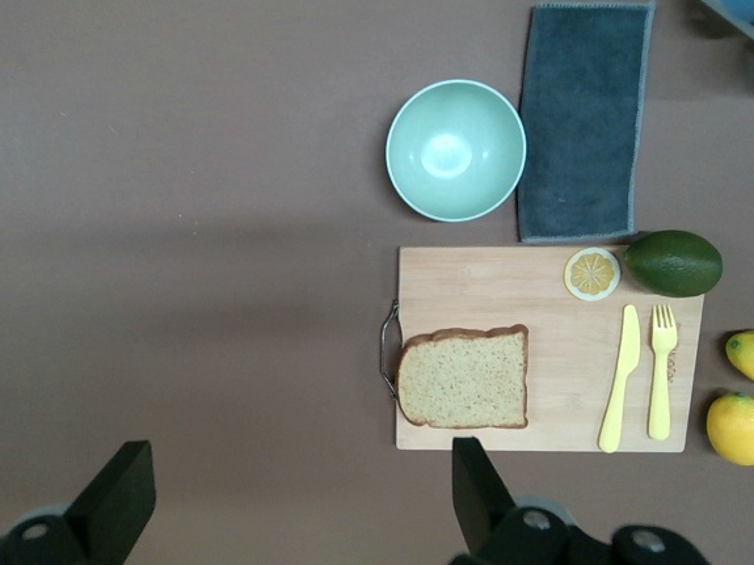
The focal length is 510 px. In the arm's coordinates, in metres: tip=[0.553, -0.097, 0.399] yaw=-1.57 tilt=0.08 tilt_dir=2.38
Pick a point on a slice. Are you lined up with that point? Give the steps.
Slice: at (460, 378)
Where the gripper would land: (343, 252)
Error right in the picture: about 0.126 m
Error up in the picture: about -0.135 m
Picture right, in the arm's axes = (cos(yaw), sin(yaw)) = (cos(-1.57), sin(-1.57)) = (0.001, -1.000)
Picture up, in the arm's axes = (-sin(yaw), cos(yaw)) = (1.000, 0.001)
Move = error right * picture right + error up * picture up = 0.126 * (0.001, -1.000) + (-0.135) * (1.000, 0.001) = (-0.135, -0.126) m
Goal = tip + move = (0.553, -0.097) + (-0.135, -0.126) = (0.418, -0.223) m
Length of the move = sqrt((-0.135)^2 + (-0.126)^2) = 0.185 m
Lined up (within 0.02 m)? 0.185 >= 0.02, so no
